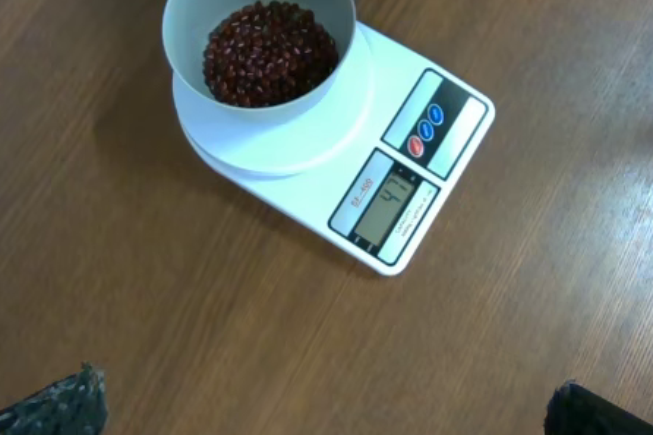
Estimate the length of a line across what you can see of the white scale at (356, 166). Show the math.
Physical size ≈ 15.1 cm
Edge pixels: (271, 203), (376, 33)
Apparent size = √((376 − 271)² + (203 − 33)²) = 200 px
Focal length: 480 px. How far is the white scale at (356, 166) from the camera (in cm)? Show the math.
Depth = focal length × physical size / apparent size = 480 × 15.1 / 200 = 36.2 cm
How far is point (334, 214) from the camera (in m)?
0.333
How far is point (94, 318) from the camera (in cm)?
34.7
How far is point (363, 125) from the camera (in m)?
0.342
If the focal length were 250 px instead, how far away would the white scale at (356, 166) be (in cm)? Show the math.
Depth = focal length × physical size / apparent size = 250 × 15.1 / 200 = 18.9 cm
